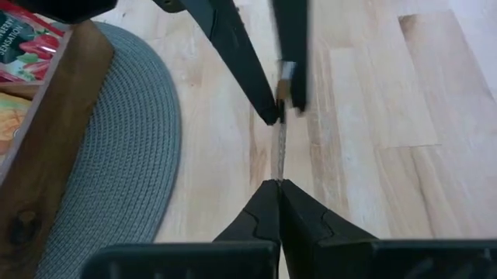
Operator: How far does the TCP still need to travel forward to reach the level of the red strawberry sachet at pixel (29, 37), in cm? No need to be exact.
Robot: 14 cm
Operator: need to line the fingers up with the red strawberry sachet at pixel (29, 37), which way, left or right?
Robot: left
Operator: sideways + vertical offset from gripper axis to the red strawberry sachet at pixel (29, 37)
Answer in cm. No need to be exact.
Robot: left 21 cm, then up 7 cm
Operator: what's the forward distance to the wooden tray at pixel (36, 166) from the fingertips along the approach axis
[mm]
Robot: 75 mm
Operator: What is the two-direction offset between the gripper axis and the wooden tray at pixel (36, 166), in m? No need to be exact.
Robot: left 0.17 m, then down 0.03 m
